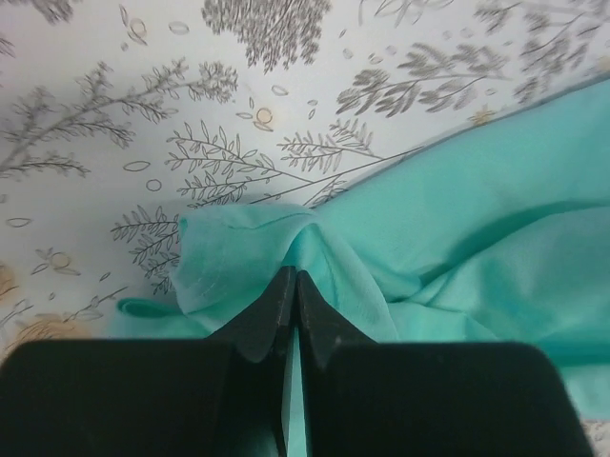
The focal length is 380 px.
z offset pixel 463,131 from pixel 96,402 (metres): 0.19
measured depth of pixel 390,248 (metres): 0.22
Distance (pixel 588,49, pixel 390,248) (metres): 0.18
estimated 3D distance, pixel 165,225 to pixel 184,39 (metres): 0.08
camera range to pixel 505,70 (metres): 0.22
